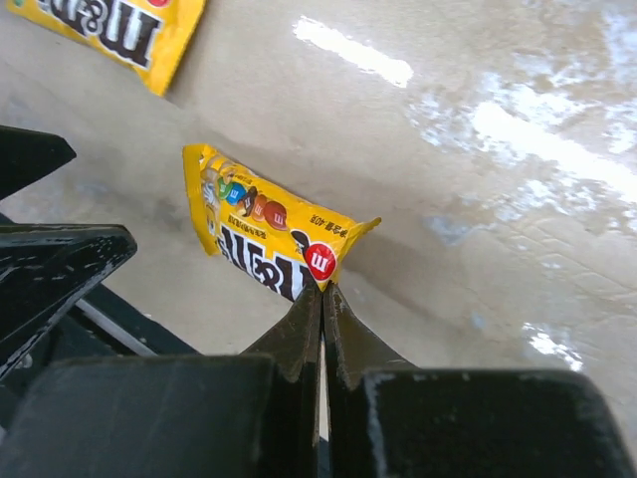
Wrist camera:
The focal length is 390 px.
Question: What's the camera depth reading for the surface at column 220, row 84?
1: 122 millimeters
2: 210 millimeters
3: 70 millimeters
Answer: 2: 210 millimeters

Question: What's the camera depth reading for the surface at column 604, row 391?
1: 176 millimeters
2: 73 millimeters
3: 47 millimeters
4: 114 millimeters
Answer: 1: 176 millimeters

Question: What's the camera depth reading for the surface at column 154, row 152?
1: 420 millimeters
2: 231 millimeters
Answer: 2: 231 millimeters

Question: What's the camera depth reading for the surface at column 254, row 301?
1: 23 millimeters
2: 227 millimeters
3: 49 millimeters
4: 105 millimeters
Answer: 2: 227 millimeters

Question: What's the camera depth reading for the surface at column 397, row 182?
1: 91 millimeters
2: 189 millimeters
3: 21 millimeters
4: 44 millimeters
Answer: 2: 189 millimeters

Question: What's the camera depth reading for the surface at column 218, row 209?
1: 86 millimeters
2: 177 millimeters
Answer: 2: 177 millimeters

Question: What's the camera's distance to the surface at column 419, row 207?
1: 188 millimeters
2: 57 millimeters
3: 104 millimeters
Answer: 1: 188 millimeters

